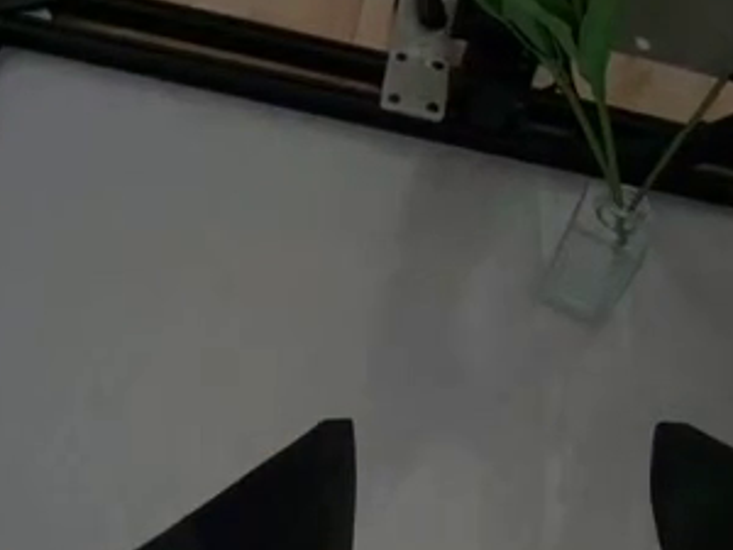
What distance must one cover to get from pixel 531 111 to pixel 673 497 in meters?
0.56

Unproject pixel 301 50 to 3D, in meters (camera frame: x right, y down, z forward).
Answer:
(-0.050, -0.178, 0.648)

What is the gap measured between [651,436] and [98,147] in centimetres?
42.2

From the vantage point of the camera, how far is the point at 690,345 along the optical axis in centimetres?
54.1

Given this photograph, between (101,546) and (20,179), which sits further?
(20,179)

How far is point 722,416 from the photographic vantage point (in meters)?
0.51

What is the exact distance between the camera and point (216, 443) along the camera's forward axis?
1.467ft

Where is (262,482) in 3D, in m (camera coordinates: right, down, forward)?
(-0.011, 0.022, 0.084)

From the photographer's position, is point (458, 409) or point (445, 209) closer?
point (458, 409)

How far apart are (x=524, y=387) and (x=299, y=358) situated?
0.471ft

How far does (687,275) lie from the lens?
583 millimetres

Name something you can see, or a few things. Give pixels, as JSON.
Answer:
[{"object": "small clear vase", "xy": [592, 257]}]

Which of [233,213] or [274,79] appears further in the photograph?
[274,79]

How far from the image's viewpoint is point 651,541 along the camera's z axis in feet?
1.46

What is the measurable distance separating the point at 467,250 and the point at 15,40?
1.206ft

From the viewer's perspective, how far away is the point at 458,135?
2.046ft

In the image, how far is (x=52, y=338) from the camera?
47.4cm

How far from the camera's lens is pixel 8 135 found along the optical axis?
56.7 cm
